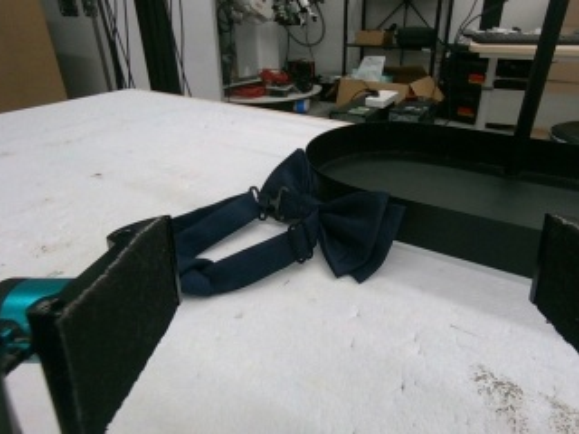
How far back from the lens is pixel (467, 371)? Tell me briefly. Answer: Looks like 6.1 inches.
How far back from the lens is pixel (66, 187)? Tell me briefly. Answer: Looks like 12.8 inches.
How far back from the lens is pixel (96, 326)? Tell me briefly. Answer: Looks like 2.6 inches.
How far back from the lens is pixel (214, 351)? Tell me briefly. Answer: Looks like 6.7 inches.
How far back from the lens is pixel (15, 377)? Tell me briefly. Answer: Looks like 6.4 inches.
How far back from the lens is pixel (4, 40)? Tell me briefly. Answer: Looks like 62.0 inches.
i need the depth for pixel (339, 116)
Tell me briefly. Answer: Looks like 61.5 inches.
